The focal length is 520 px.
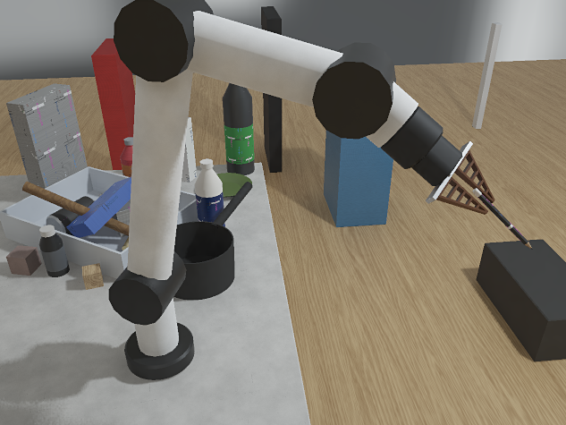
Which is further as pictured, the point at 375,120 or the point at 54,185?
the point at 54,185

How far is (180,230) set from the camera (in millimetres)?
1184

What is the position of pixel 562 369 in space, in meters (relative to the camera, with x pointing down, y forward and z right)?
(0.594, 1.962, 1.056)

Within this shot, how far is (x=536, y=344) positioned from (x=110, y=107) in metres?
2.291

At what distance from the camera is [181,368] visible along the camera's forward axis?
0.911 m

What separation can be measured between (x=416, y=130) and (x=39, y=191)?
0.948m

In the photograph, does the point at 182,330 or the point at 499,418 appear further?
the point at 499,418

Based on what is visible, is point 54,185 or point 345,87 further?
point 54,185

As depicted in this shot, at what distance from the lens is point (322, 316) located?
2.229 meters

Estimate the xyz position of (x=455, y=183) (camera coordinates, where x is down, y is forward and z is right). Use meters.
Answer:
(-0.036, 0.660, 0.217)

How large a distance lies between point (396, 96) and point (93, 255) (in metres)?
0.807

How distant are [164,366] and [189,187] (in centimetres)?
74.8

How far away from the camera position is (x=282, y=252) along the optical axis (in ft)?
8.705

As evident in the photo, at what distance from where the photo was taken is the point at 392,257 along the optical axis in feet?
8.579

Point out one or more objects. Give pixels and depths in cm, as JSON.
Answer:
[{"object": "block", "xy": [92, 276], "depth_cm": 111.4}, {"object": "bottle", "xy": [239, 130], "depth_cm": 154.2}]

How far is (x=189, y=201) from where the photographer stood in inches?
53.67

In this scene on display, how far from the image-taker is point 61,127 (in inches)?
57.47

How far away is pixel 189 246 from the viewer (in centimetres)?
121.2
